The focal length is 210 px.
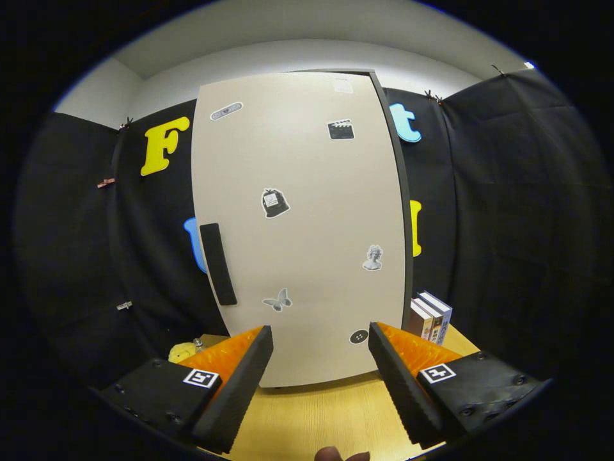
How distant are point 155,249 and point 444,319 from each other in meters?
1.107

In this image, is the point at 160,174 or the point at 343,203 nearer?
the point at 343,203

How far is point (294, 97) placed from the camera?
0.270 meters

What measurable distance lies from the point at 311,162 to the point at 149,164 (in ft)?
3.085

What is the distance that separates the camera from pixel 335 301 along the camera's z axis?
0.305m

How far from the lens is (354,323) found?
313 mm

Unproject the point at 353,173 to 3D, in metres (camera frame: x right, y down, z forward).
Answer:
(0.066, -0.096, 0.288)

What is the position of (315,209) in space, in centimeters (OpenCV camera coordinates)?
(1.2, -3.4, 28.9)

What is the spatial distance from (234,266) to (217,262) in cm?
2.5

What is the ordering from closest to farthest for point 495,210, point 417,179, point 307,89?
point 307,89
point 495,210
point 417,179

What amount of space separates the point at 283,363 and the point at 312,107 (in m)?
0.504

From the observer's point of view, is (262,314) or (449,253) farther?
(449,253)

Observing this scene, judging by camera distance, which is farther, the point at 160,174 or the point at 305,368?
the point at 160,174

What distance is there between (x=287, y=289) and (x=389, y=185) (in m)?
0.235

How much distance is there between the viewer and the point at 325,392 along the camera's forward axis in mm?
424

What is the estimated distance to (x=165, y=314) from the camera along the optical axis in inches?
29.95

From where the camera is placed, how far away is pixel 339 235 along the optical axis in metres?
0.295

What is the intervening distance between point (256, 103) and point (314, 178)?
174 millimetres

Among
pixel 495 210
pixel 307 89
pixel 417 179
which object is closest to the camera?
pixel 307 89

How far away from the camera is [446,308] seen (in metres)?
0.428

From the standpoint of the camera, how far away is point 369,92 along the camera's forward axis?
277mm

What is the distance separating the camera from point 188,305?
0.785m

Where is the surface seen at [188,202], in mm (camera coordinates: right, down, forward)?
(-499, -141, 776)
